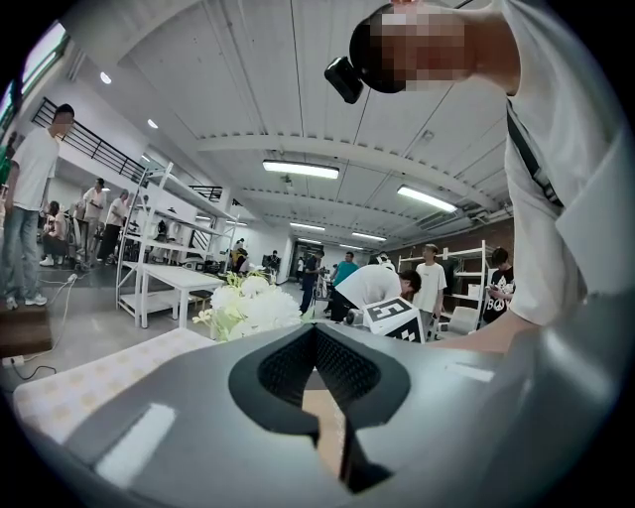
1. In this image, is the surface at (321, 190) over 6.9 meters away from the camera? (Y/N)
N
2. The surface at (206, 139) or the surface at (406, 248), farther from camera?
the surface at (406, 248)
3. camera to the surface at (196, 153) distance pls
1.99 meters
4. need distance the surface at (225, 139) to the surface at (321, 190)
2.24 meters
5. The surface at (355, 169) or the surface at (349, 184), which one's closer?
the surface at (355, 169)
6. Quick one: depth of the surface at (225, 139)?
1.87 meters
